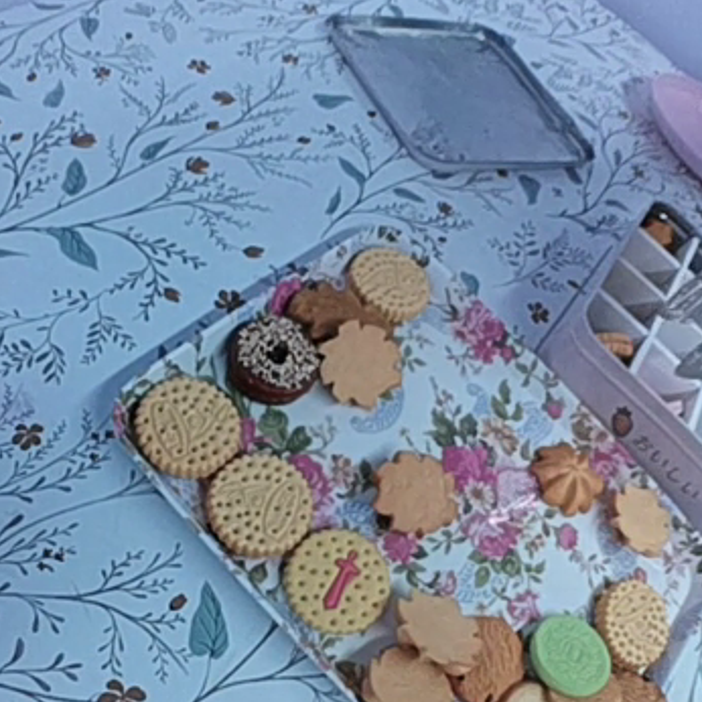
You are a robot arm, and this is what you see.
Query: To put the flowered tray at [479, 402] where the dotted round cookie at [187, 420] is, should it go right or left in the photo?
Result: left
Query: Hey, quick question: would the dotted round cookie be too wide for the gripper if the fingers open to 30 millimeters?
Result: yep
